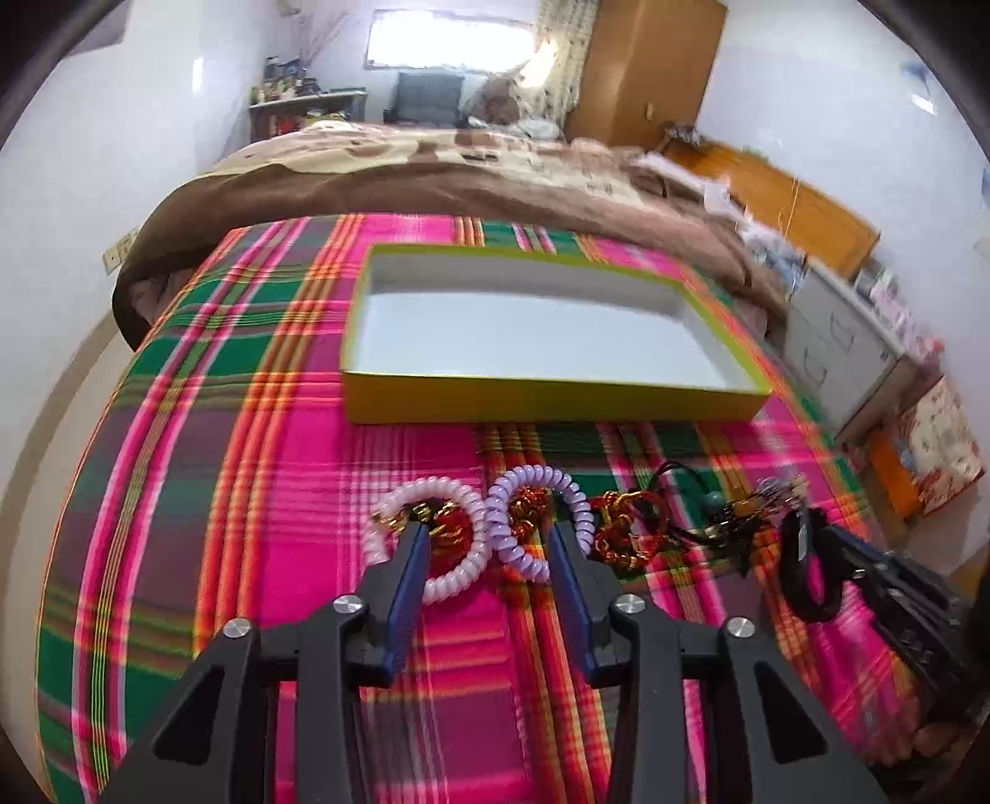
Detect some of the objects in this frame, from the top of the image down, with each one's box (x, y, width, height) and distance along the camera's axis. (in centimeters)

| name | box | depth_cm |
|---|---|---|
| brown blanket | [113, 123, 672, 225] | 62.0 |
| yellow shallow box | [342, 244, 428, 180] | 23.5 |
| black cord bracelet | [647, 460, 87, 89] | 16.1 |
| pink spiral hair tie | [484, 464, 111, 119] | 13.9 |
| pink spiral hair tie | [361, 476, 131, 129] | 14.8 |

